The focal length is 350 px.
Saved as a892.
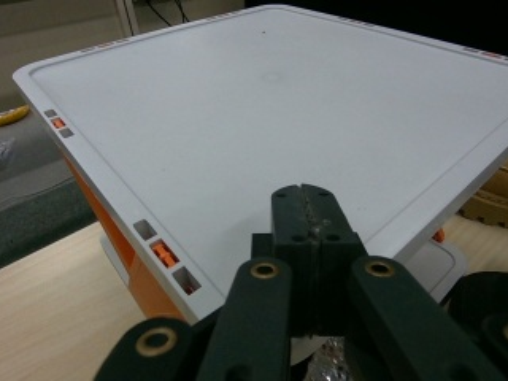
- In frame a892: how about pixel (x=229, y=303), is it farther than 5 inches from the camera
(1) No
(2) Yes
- 1
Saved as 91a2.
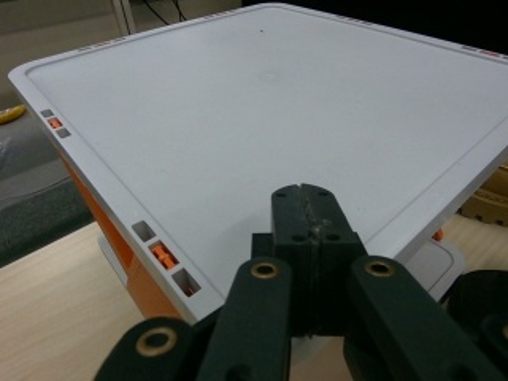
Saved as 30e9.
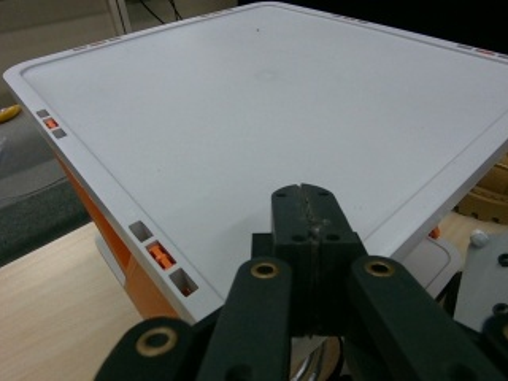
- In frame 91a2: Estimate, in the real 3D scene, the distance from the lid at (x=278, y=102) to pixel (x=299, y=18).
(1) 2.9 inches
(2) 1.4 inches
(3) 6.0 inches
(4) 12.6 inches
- 3
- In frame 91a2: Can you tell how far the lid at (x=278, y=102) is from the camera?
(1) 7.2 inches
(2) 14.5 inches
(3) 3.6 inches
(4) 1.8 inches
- 1
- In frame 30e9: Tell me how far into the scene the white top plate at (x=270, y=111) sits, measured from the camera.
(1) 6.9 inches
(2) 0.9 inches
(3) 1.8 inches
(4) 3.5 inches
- 1
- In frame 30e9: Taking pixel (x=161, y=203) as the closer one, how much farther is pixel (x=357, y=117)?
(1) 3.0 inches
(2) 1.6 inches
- 2
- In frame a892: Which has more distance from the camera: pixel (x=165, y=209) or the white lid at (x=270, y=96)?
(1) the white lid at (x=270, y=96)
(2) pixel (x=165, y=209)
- 1
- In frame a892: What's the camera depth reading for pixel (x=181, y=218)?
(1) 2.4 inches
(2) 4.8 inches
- 2
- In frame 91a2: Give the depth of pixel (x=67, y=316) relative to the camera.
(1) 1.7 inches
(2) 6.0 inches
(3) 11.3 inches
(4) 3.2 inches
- 3
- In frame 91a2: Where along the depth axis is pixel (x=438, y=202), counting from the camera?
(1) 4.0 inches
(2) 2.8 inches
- 1
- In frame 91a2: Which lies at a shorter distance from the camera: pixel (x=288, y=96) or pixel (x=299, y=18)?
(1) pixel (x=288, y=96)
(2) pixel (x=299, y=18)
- 1
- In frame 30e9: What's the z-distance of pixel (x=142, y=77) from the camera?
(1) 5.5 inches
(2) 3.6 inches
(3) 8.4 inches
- 3
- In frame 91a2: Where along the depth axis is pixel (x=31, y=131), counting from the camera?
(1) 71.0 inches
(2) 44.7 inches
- 1
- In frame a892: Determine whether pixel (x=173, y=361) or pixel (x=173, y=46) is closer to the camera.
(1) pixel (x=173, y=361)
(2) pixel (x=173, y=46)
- 1
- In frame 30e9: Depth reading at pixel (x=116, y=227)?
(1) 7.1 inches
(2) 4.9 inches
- 2
